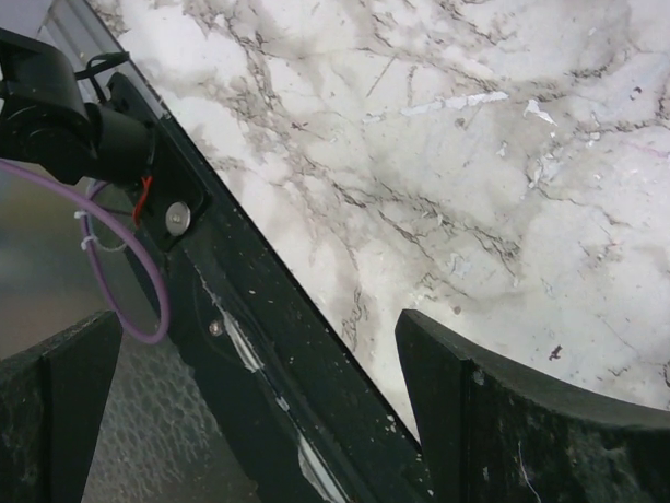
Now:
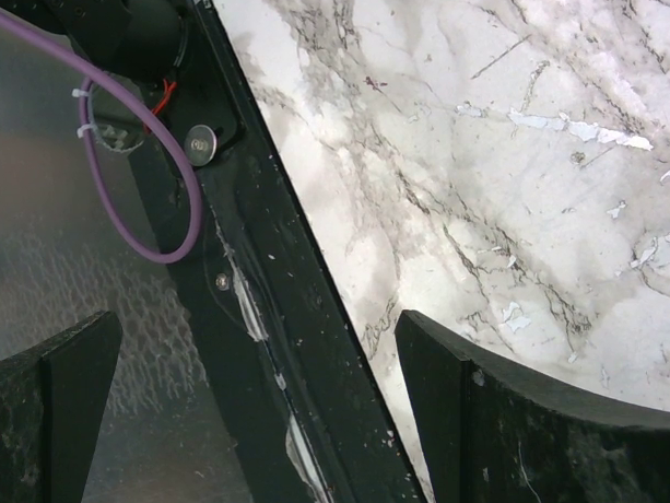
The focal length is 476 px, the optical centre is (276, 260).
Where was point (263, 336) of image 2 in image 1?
[259, 365]
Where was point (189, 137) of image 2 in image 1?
[168, 215]
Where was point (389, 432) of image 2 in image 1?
[389, 417]
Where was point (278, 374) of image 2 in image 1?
[279, 397]
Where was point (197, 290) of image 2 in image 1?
[196, 344]
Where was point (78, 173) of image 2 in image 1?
[85, 280]
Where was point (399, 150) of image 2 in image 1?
[329, 167]
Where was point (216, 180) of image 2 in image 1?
[197, 244]
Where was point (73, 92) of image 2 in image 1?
[75, 214]
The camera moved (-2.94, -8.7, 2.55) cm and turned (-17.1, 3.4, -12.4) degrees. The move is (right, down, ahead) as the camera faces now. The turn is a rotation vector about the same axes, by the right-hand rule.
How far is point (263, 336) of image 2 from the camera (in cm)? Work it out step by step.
Same point in image 1: (259, 365)
Lens distortion: small
Without the rotation = (259, 365) rotated by (17.1, -3.4, 12.4) degrees = (225, 213)
Disparity in y = 213 − 336 = -123 px
Pixels from centre = 213 − 260 = -47 px
Depth = (focal length × move down − pixels from centre × move ahead) / disparity = (476 × (-8.7) − (-47) × 2.55) / (-123) = (-4141.2 − (-119.85)) / (-123) = -4021.35 / (-123) = 32.7 cm
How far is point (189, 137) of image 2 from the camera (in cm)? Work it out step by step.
Same point in image 1: (168, 215)
Lens distortion: small
Without the rotation = (168, 215) rotated by (17.1, -3.4, 12.4) degrees = (157, 33)
Disparity in y = 33 − 137 = -104 px
Pixels from centre = 33 − 260 = -227 px
Depth = (focal length × move down − pixels from centre × move ahead) / disparity = (476 × (-8.7) − (-227) × 2.55) / (-104) = (-4141.2 − (-578.85)) / (-104) = -3562.35 / (-104) = 34.3 cm
